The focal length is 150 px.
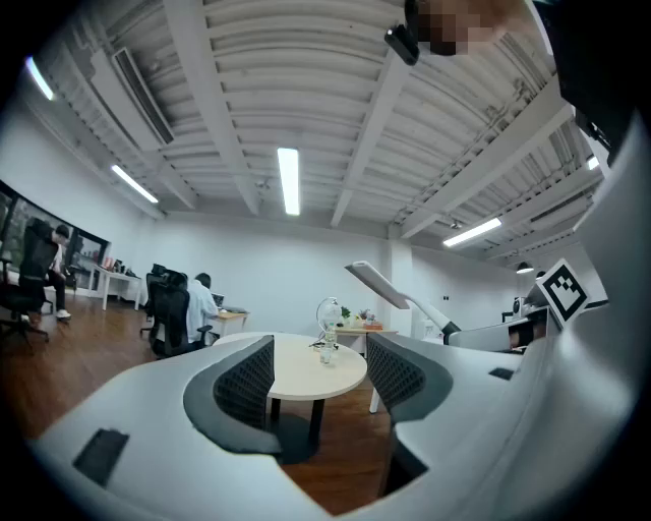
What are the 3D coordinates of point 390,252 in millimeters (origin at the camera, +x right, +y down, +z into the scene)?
(1454, -140, 3337)

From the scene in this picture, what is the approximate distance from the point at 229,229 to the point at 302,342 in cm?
302.4

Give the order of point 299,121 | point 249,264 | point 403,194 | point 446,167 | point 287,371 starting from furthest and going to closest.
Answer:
1. point 249,264
2. point 403,194
3. point 446,167
4. point 299,121
5. point 287,371

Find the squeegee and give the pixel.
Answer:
[392, 290]

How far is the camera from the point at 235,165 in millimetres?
1809

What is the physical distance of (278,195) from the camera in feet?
9.718

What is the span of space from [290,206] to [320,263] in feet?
4.592

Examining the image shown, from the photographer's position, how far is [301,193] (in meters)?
2.858

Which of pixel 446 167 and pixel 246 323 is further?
pixel 246 323

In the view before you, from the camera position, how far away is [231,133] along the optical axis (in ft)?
4.721

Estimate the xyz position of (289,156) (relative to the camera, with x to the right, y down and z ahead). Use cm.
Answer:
(-35.6, -99.8, 130.4)

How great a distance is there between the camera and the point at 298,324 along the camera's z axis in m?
2.845

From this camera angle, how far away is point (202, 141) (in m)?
1.586

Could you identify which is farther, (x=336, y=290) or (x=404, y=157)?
(x=336, y=290)

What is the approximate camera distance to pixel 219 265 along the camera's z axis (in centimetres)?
287.1

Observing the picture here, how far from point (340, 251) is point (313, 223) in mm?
858

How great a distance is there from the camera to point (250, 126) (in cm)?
147.2

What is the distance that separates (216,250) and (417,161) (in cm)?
404.1
